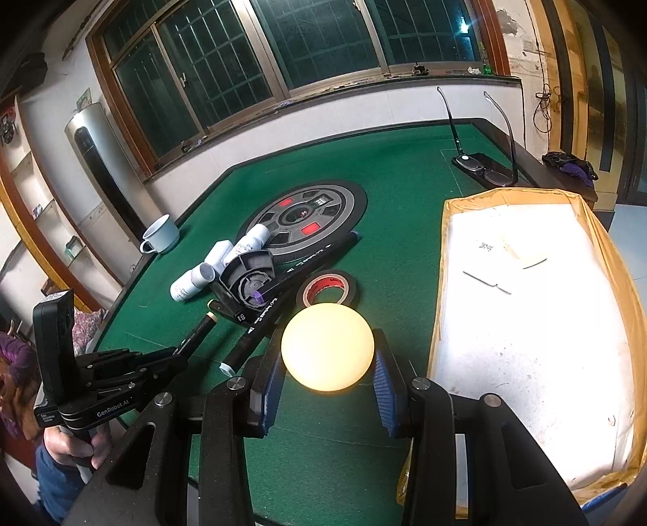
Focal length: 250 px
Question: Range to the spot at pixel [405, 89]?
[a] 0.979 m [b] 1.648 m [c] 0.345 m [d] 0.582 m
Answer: a

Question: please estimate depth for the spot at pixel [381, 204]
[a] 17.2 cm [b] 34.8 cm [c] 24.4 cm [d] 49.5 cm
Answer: b

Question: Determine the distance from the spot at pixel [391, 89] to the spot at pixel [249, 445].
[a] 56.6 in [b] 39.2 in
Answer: a

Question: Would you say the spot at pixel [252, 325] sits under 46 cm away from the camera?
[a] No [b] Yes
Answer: b

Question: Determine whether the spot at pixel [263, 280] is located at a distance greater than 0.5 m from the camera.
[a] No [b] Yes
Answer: a

